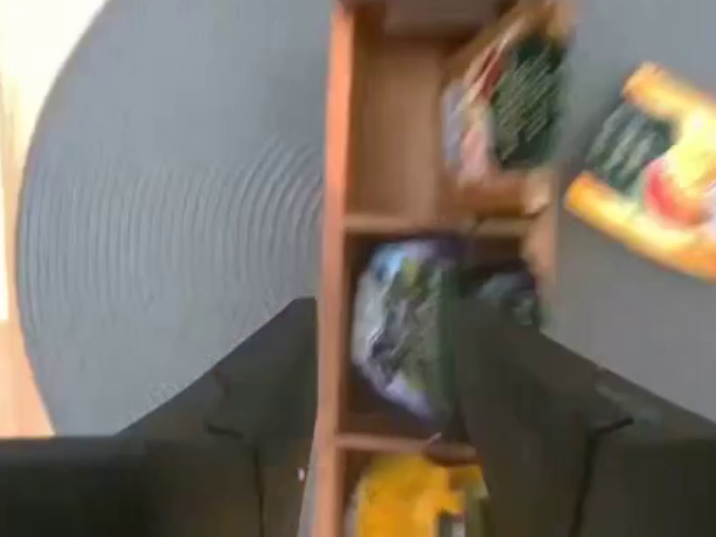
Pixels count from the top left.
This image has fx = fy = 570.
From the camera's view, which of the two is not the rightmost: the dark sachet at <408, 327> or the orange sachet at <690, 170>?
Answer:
The dark sachet.
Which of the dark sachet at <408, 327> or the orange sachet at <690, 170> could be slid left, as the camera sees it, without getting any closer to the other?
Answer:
The dark sachet.
